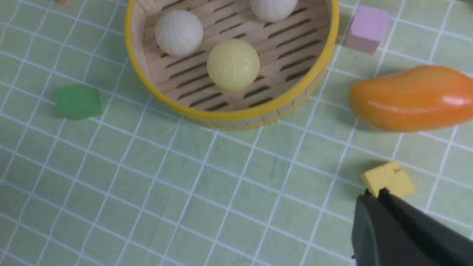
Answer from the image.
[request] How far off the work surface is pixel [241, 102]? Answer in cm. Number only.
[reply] 2.6
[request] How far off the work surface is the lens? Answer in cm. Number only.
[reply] 37.8
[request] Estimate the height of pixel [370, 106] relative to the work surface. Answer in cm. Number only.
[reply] 3.9
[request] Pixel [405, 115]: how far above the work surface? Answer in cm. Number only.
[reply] 4.2
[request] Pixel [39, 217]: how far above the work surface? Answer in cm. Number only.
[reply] 0.0
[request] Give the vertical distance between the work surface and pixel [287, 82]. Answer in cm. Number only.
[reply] 2.7
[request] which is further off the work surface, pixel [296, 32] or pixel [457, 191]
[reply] pixel [296, 32]
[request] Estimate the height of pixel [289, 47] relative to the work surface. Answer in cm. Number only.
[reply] 2.6
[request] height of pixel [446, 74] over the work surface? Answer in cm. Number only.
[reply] 5.2
